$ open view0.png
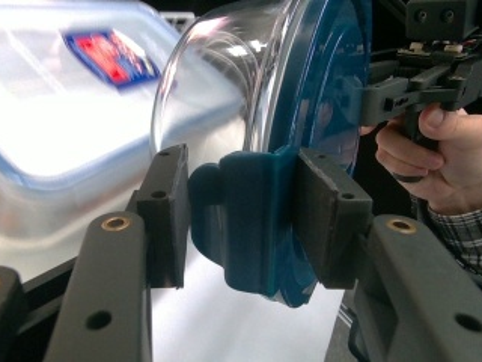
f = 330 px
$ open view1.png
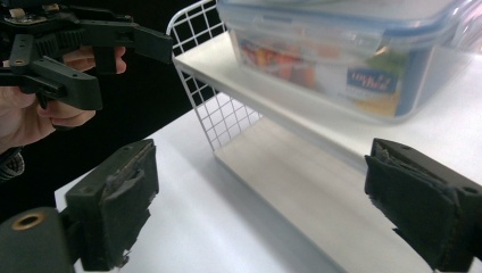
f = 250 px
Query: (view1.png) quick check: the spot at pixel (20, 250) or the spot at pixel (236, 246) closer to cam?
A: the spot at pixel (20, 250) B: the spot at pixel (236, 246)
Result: A
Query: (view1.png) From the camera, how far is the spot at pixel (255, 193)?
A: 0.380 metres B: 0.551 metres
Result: A
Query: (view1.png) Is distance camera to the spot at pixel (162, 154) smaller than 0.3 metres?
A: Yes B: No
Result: B
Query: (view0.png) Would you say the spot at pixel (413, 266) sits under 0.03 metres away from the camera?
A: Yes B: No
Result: B
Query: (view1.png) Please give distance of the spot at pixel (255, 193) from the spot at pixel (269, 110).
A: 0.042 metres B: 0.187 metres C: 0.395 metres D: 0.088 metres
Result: B
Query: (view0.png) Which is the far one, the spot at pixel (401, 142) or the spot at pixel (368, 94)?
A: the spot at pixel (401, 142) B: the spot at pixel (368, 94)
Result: A
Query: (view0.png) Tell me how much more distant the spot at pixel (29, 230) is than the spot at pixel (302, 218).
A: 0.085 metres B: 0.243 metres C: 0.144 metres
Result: B
